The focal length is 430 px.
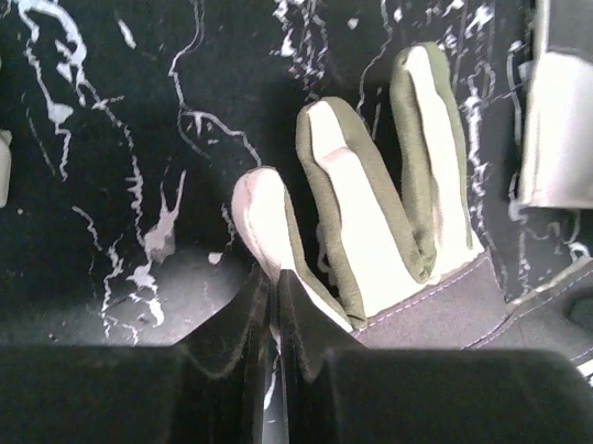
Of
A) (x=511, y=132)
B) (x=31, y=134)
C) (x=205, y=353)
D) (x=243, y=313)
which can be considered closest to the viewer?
(x=205, y=353)

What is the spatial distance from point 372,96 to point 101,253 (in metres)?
0.14

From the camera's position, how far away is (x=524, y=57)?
0.832ft

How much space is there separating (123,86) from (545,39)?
22.7 cm

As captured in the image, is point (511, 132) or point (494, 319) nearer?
point (494, 319)

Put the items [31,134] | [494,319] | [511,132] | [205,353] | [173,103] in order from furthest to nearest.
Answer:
[511,132]
[494,319]
[173,103]
[31,134]
[205,353]

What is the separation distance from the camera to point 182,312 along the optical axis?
0.599 feet

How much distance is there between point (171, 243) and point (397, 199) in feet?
0.31

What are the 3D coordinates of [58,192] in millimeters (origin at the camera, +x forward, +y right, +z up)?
(157, -89, 11)

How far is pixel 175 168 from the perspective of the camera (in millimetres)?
175

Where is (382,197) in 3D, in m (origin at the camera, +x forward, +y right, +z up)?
(0.175, 0.034, 0.010)

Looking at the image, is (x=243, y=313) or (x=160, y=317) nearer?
(x=243, y=313)

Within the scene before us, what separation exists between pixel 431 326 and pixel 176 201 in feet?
0.40

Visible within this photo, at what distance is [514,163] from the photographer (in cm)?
25.9

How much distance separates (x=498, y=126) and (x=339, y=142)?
127 millimetres

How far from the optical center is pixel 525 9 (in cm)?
25.0

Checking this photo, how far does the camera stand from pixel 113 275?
0.553 ft

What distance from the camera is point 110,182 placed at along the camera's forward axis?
0.540 feet

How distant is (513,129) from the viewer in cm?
25.6

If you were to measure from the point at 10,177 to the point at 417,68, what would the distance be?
0.16 meters

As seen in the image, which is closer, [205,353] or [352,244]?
[205,353]

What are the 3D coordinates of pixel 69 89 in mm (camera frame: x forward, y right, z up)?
(155, -84, 49)

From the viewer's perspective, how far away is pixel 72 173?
158 millimetres
